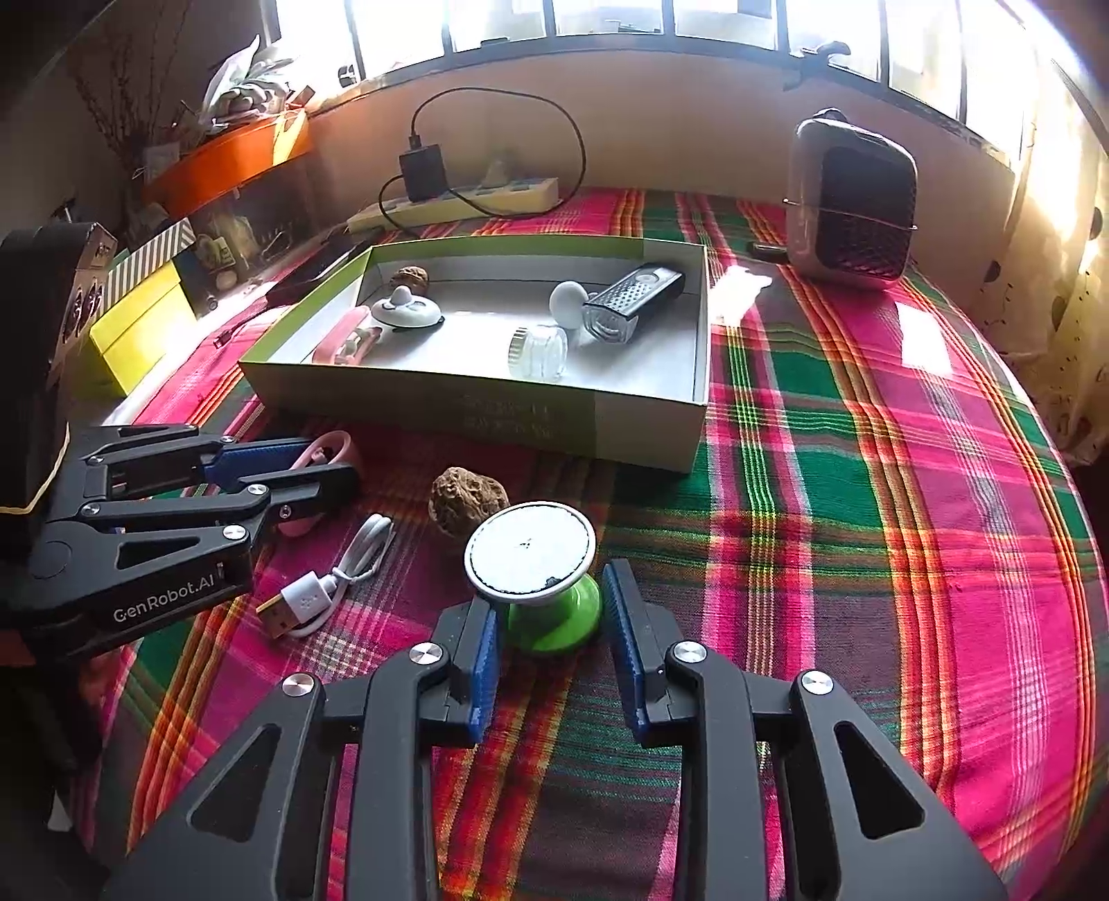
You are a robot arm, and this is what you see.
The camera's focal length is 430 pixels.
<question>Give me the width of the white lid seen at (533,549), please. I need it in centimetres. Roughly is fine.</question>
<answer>About 3 cm.</answer>
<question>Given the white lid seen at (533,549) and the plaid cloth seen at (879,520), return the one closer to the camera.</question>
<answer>That would be the white lid.</answer>
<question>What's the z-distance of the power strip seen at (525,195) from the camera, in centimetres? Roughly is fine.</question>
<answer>The power strip seen at (525,195) sits about 38 cm away.</answer>
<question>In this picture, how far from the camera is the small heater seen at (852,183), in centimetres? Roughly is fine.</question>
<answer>19 cm, roughly.</answer>
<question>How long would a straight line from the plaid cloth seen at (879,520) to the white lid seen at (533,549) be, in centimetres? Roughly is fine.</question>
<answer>They're about 14 cm apart.</answer>
